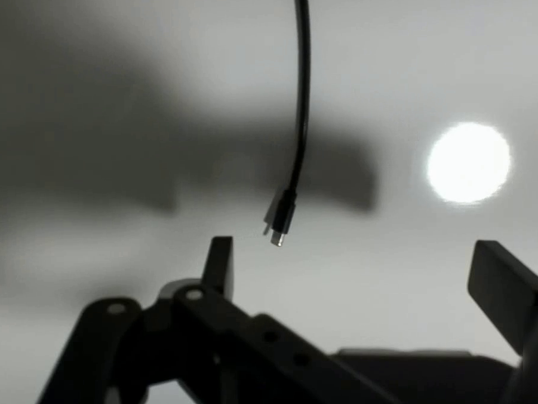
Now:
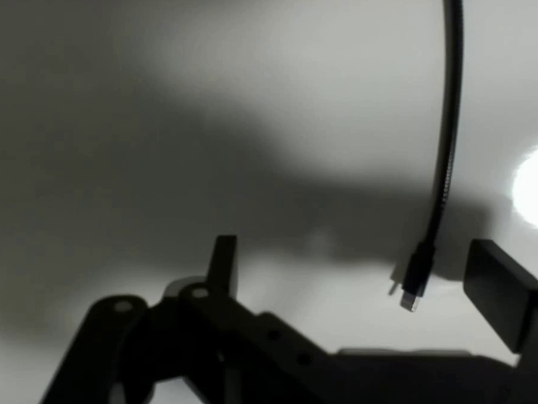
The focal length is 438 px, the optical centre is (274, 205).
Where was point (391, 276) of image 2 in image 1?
[264, 219]
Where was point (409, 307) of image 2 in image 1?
[276, 243]
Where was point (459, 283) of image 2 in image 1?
[318, 223]
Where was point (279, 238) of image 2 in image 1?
[166, 187]
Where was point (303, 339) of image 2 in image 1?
on the gripper
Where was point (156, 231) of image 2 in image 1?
[54, 183]
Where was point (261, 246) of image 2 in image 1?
[151, 195]
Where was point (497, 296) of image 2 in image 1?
on the gripper
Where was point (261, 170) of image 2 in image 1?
[148, 127]
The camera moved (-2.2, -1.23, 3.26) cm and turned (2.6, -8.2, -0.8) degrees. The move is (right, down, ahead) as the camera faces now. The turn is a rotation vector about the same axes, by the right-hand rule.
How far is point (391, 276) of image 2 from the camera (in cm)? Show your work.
Match in image 1: (264, 219)
Lens distortion: small
Corrected for the turn = (264, 219) rotated by (-2.6, 8.2, 0.8) degrees = (327, 239)
Parallax in x = 327 - 391 = -64 px
Pixels from centre = 327 - 274 = 53 px
Depth = (focal length * move right - pixels from centre * move ahead) / parallax = (438 * (-2.2) - 53 * 3.26) / (-64) = (-963.6 - 172.78) / (-64) = -1136.38 / (-64) = 17.8 cm
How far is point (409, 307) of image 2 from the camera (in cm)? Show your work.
Match in image 1: (276, 243)
Lens distortion: small
Corrected for the turn = (276, 243) rotated by (-2.6, 8.2, 0.8) degrees = (339, 264)
Parallax in x = 339 - 409 = -70 px
Pixels from centre = 339 - 274 = 65 px
Depth = (focal length * move right - pixels from centre * move ahead) / parallax = (438 * (-2.2) - 65 * 3.26) / (-70) = (-963.6 - 211.9) / (-70) = -1175.5 / (-70) = 16.8 cm
